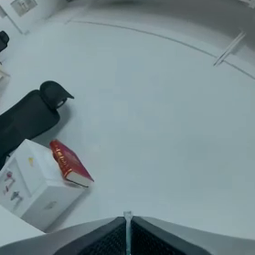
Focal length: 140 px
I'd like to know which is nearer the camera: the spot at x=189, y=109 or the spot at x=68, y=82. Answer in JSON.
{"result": "spot at x=189, y=109"}
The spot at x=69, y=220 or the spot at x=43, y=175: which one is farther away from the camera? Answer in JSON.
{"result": "spot at x=69, y=220"}
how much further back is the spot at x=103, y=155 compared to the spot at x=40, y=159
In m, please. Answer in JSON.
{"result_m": 0.234}
